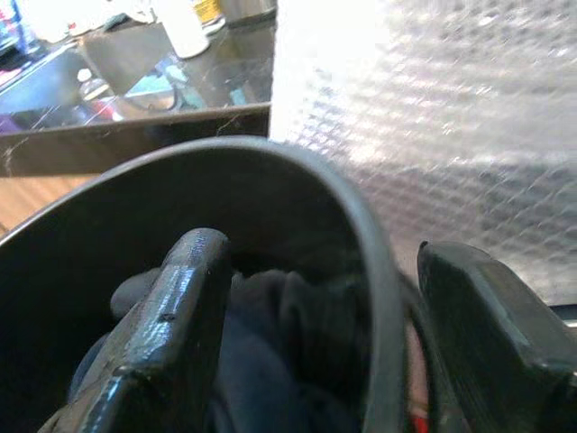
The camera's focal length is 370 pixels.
distance from camera to pixel (508,388) = 6.2 cm
pixel (304,278) range from camera = 26.0 cm
pixel (33,23) range from camera = 101.9 cm
pixel (229,158) distance from viewpoint = 24.6 cm
true distance pixel (508,388) to pixel (229,158) = 21.2 cm
pixel (387,332) depth = 11.0 cm
